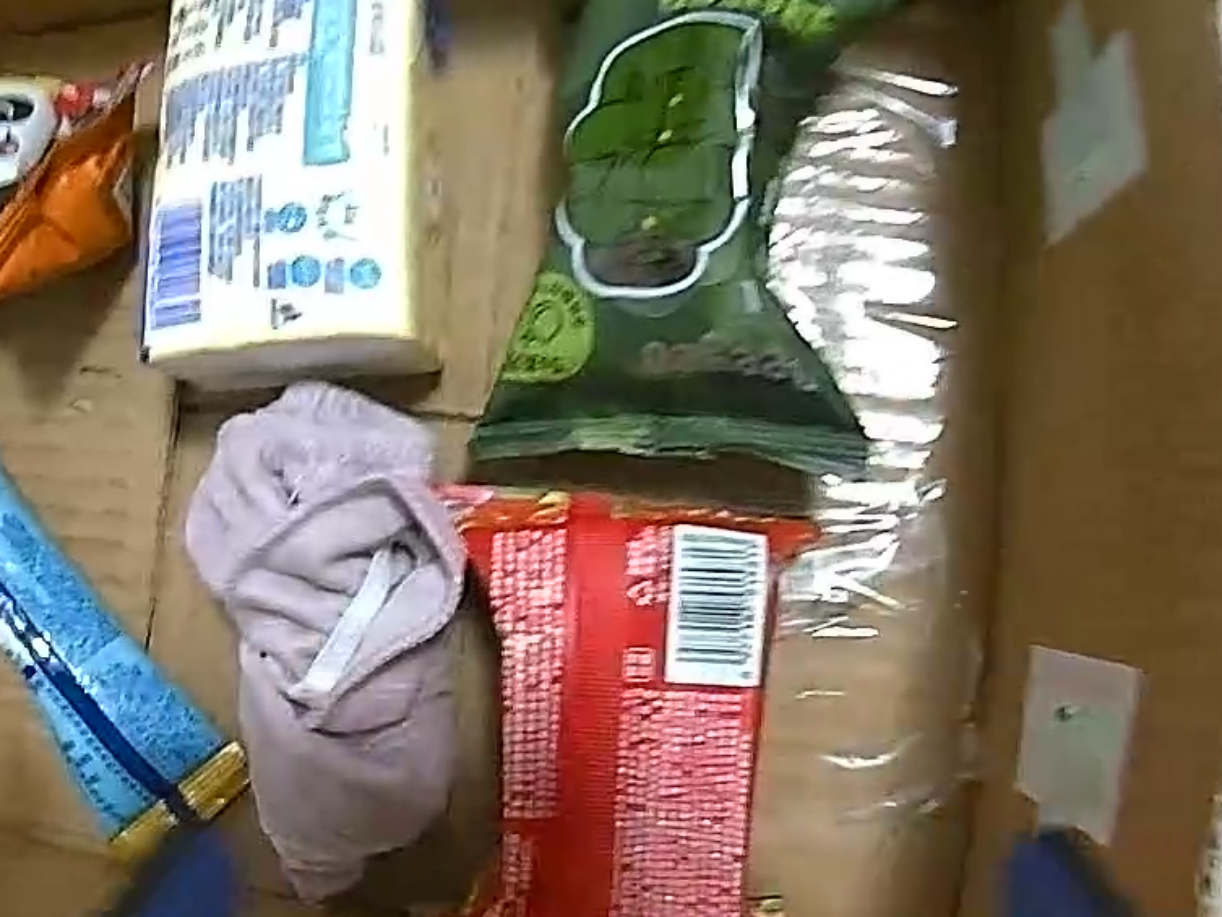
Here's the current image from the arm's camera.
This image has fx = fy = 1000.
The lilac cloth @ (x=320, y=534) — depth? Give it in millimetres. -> 179 millimetres
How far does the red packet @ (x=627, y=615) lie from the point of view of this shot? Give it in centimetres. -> 18.3 centimetres
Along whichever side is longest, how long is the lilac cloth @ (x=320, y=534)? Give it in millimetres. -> 93 millimetres
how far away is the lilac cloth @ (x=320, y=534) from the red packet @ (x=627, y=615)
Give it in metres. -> 0.059 metres
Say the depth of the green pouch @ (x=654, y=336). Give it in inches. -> 7.0 inches
